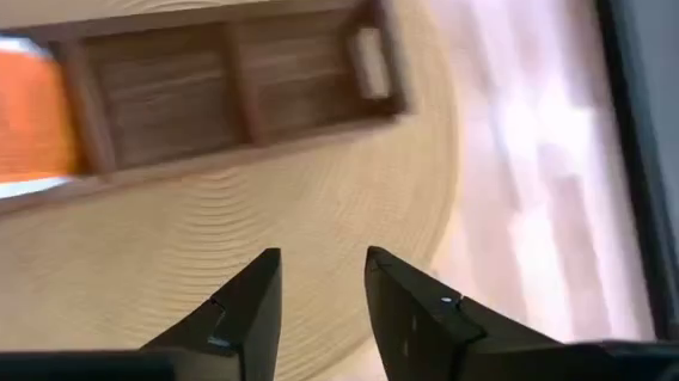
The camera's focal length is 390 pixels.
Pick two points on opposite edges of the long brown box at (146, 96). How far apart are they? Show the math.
True span ≈ 8.9 cm
Edge pixels: (128, 16), (164, 177)
Span in the image = √((164 − 128)² + (177 − 16)²) = 165 px
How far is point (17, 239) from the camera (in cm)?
21.2
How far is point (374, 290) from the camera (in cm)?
9.6
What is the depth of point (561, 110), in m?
0.333
